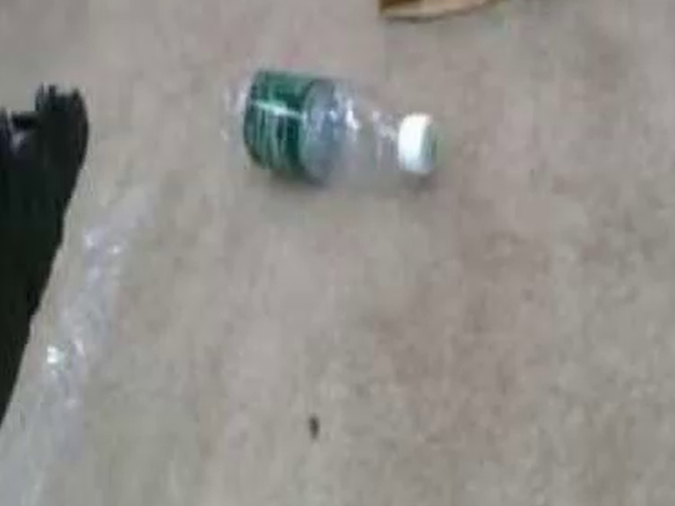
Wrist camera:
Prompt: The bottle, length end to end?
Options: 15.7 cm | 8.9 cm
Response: 15.7 cm

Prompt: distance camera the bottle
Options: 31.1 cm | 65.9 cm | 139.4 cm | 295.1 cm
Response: 65.9 cm

